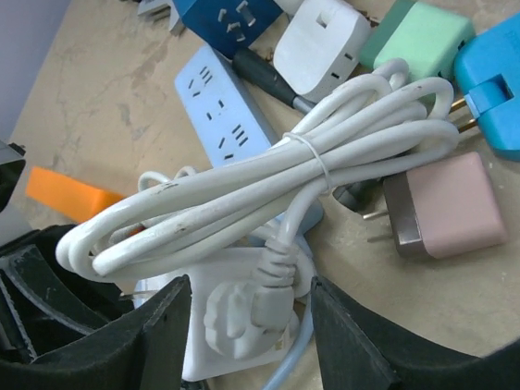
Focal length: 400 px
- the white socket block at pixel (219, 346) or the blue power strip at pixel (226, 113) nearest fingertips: white socket block
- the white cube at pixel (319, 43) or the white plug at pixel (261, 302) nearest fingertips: white plug
